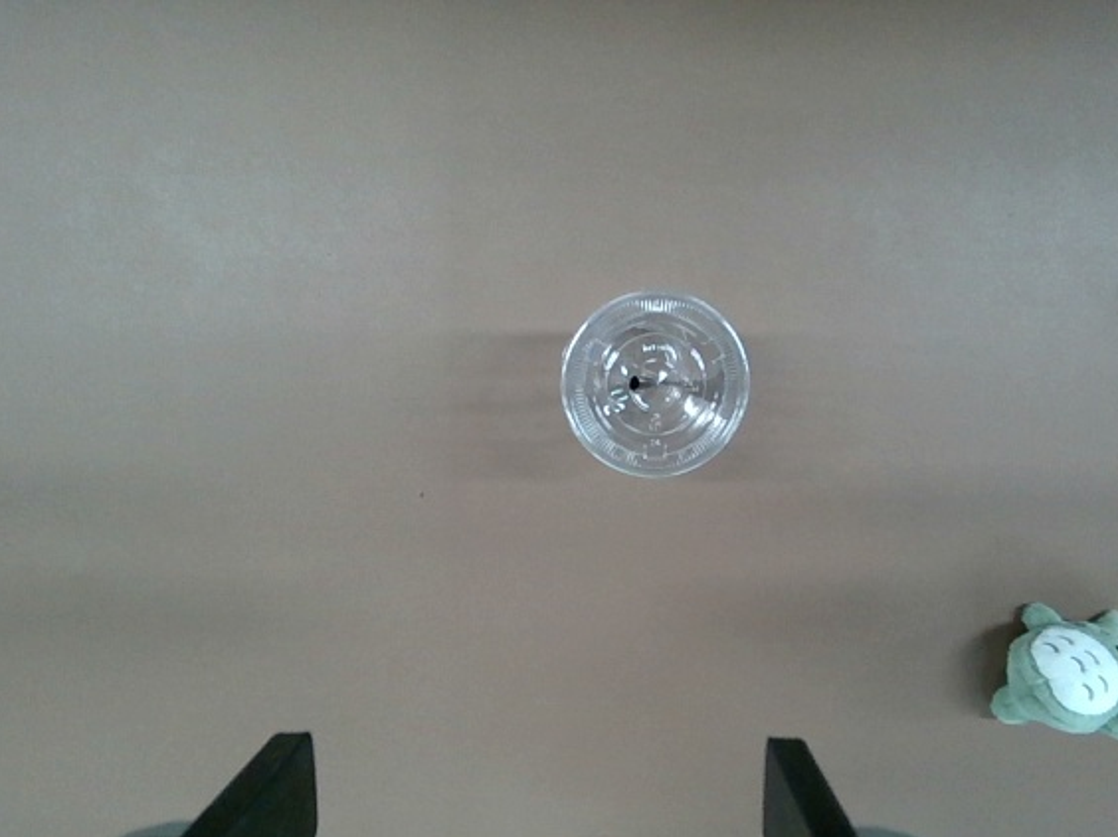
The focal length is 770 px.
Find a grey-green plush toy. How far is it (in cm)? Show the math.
Position in the image: (1079, 681)
Edges: (1067, 730), (1083, 622)
Span in the image = √((1083 - 1067)² + (730 - 622)²) = 109 px
Real span ≈ 7.8 cm
Depth = focal length × real span / span in the image = 770 × 7.8 / 109 = 55.1 cm
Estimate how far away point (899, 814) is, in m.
0.62
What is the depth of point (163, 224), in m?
0.52
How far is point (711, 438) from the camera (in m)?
0.42
